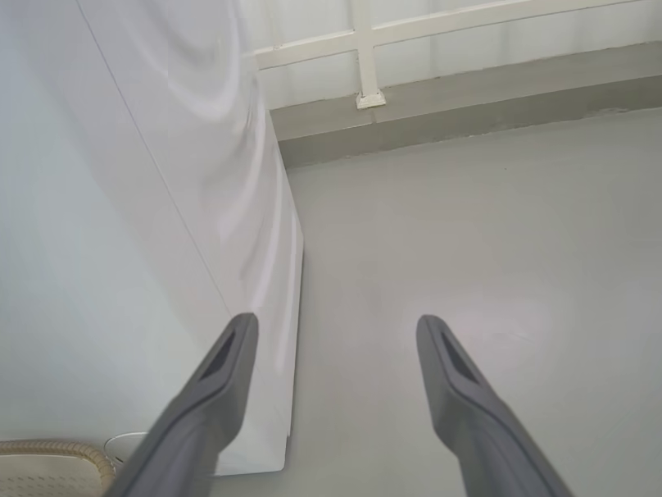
- depth offset the spot at pixel <520, 316> relative to the spot at pixel <238, 283>: 18.3 cm
- depth offset the spot at pixel <541, 177> relative to the spot at pixel <241, 122>: 33.9 cm
- depth offset the spot at pixel <346, 193> relative to the spot at pixel <82, 453>: 57.0 cm
- 3D distance between the spot at pixel <346, 193> and the spot at pixel <541, 177>: 38.6 cm
- the spot at pixel <545, 193> distance to camera: 75.7 cm
- direct distance the spot at pixel <241, 122>–the spot at pixel <545, 193>: 57.6 cm
- Euclidean distance the spot at pixel <238, 283> to the spot at pixel <520, 316>: 39.0 cm
